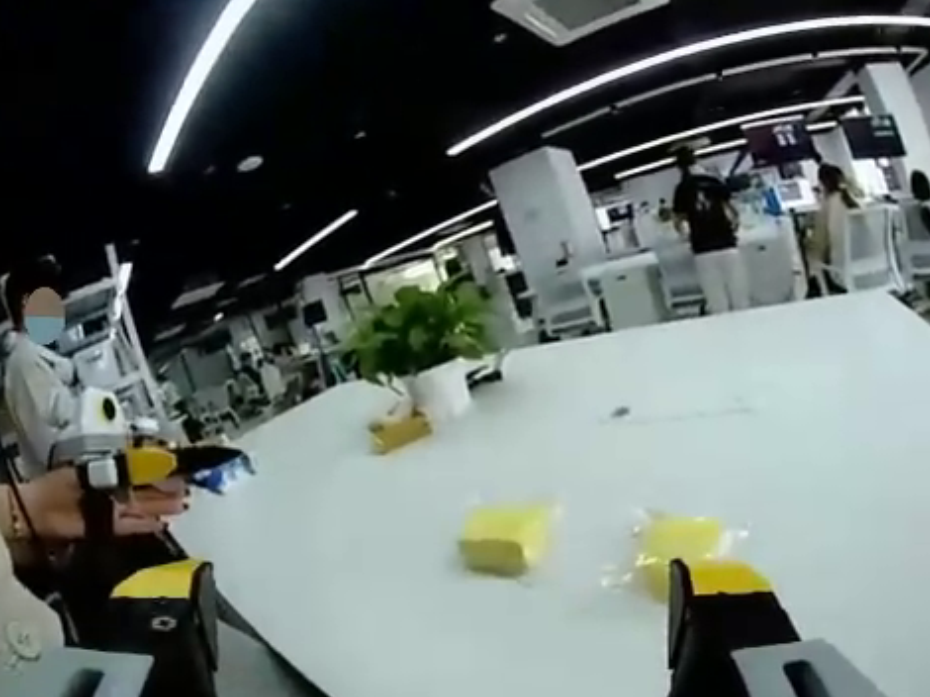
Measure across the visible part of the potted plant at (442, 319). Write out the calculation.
Real span ≈ 28.2 cm
Edges: (402, 383), (466, 282)
Apparent span = sqrt((466 - 402)^2 + (383 - 282)^2) = 120 px
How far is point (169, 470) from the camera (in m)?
0.256
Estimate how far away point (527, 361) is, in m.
1.253
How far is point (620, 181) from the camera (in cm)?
551.3
